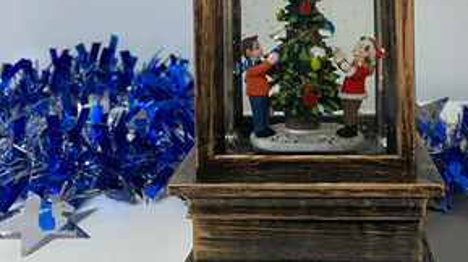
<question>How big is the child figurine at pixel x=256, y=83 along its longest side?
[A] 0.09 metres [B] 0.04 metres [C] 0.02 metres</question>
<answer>B</answer>
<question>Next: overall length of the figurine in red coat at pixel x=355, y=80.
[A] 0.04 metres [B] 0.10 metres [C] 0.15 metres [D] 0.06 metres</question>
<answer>A</answer>
